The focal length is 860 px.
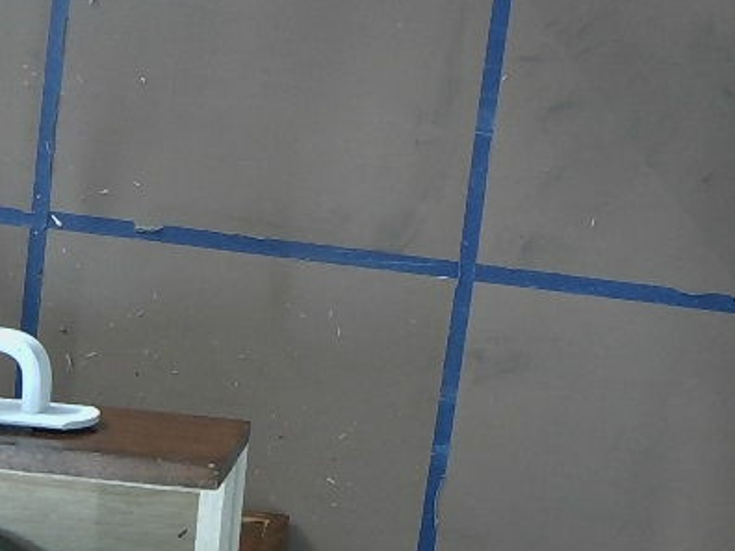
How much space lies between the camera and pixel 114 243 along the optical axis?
0.486m

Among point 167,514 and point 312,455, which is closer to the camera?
point 167,514

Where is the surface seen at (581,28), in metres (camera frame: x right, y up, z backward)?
(0.116, 0.134, -0.475)

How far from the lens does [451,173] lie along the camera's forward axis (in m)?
0.481

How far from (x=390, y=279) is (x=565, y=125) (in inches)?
5.03

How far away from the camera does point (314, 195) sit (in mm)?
483

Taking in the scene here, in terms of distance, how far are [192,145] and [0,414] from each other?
19.1 cm

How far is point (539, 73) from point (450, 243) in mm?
105

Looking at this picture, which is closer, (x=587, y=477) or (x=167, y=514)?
(x=167, y=514)

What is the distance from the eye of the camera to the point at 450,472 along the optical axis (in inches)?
19.41

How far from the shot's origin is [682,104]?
0.477m

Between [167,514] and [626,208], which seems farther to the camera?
[626,208]

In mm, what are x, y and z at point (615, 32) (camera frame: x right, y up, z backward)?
(135, 132, -475)

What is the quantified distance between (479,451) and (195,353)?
0.563 ft

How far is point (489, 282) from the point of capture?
0.485m

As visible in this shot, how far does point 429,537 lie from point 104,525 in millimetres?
229

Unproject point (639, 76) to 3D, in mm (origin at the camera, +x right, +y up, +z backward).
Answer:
(148, 108, -476)

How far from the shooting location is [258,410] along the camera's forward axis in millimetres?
492

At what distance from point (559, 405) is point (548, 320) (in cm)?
4.9

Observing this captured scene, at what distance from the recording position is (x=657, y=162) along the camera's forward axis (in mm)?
480

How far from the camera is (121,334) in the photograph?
1.607ft
